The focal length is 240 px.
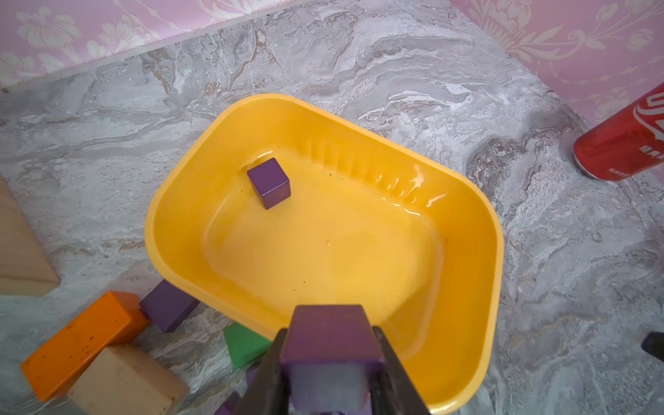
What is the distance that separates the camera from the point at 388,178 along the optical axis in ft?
0.77

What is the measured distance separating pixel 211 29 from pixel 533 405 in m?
0.53

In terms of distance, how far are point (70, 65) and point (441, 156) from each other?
18.39 inches

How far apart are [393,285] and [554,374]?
158 millimetres

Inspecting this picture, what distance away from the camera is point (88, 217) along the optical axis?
0.711 ft

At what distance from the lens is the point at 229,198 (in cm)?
23.1

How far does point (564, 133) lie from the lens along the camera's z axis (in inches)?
12.72

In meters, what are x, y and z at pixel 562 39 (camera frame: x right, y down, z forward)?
(0.366, -0.250, 0.372)

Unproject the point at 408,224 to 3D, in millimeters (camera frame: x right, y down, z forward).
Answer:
(79, 17, 246)

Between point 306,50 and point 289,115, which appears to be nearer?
point 289,115

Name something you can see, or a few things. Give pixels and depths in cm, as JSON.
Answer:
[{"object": "bin", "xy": [416, 183], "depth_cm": 22.2}, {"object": "held brick", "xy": [330, 347], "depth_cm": 7.4}]

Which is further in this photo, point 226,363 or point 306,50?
point 306,50

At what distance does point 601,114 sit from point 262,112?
1.701ft

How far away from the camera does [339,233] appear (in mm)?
235

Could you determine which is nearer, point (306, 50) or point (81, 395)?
point (81, 395)

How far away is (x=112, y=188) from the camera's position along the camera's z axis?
229mm

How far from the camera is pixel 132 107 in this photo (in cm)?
26.4

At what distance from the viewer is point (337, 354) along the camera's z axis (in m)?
0.07
